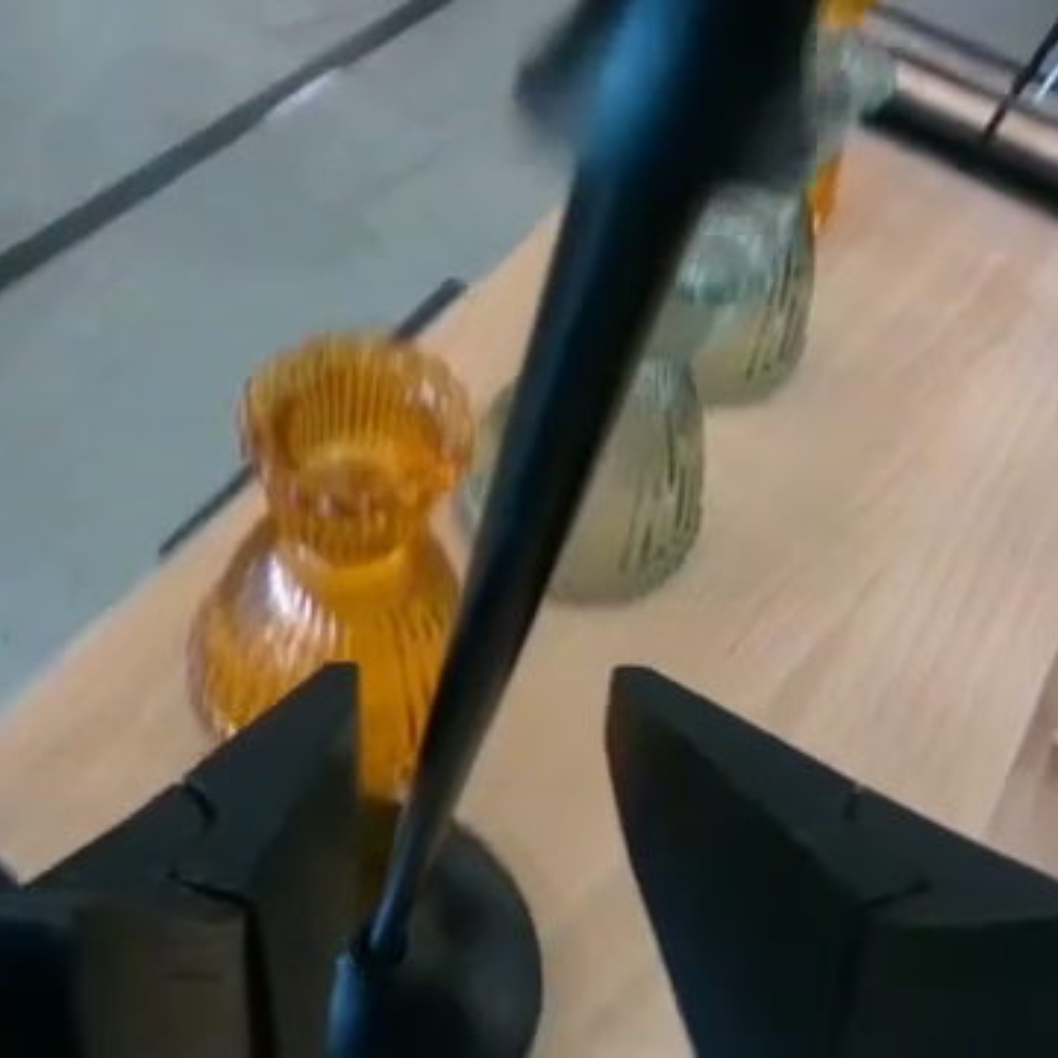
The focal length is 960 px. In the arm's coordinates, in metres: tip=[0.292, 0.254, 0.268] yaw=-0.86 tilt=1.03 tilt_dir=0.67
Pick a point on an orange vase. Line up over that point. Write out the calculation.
Orange vase: pixel (330, 559)
Where the gripper would land: (417, 976)
Gap right in the picture ≈ -0.021 m
Gap up in the picture ≈ 0.057 m
Picture right, in the arm's axes = (cos(yaw), sin(yaw)) = (cos(-0.86), sin(-0.86)) = (0.652, -0.758)
Picture up, in the arm's axes = (-sin(yaw), cos(yaw)) = (0.758, 0.652)
Move = gap right × picture right + gap up × picture up = -0.021 × (0.652, -0.758) + 0.057 × (0.758, 0.652) = (0.030, 0.053) m
Goal = tip + move = (0.292, 0.254) + (0.030, 0.053) = (0.322, 0.307) m
Distance to move = √(0.030² + 0.053²) = 0.061 m
Lined up already (within 0.02 m)? 0.061 ≥ 0.02, so no
